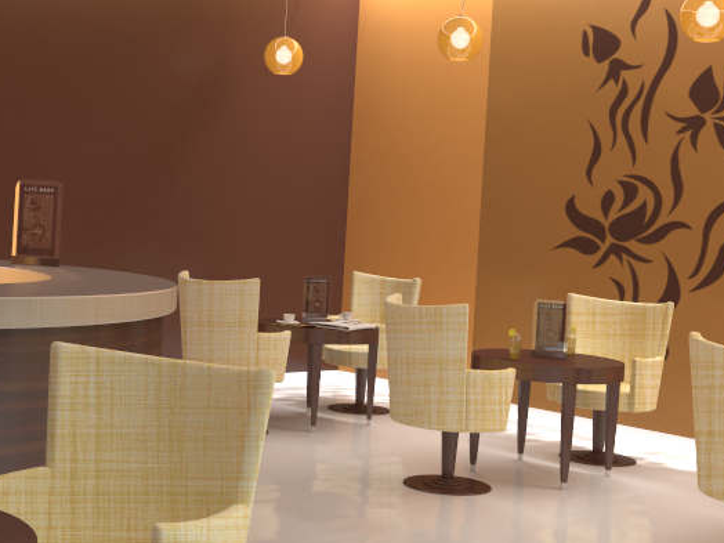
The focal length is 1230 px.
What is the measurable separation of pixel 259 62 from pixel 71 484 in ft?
22.5

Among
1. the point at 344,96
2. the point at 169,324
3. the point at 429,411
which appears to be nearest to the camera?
the point at 429,411

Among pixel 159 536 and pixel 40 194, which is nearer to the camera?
pixel 159 536

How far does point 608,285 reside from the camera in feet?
28.6

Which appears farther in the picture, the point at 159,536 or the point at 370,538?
the point at 370,538

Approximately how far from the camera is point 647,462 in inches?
308

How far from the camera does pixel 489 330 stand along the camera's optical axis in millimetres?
9501

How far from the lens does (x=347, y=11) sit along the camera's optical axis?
414 inches

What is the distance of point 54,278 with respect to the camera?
4.94m

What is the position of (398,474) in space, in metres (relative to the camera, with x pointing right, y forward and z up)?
(0.20, 6.93, -1.14)

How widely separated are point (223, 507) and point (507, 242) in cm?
637

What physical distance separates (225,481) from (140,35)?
6.26m

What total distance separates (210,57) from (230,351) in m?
2.91

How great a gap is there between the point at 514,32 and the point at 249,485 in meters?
6.85

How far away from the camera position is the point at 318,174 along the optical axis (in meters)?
10.4

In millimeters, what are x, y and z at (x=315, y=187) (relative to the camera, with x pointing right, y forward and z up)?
(-395, 10398, 718)

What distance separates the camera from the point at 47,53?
826 centimetres

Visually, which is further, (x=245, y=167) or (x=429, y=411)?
(x=245, y=167)

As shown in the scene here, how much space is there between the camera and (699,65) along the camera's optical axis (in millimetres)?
8221

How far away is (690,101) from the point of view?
8.27 metres

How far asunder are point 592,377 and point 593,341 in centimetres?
134

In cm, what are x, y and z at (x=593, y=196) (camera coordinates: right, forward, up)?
(165, 882, 54)

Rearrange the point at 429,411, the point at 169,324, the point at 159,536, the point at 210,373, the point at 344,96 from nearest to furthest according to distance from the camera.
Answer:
the point at 159,536, the point at 210,373, the point at 429,411, the point at 169,324, the point at 344,96
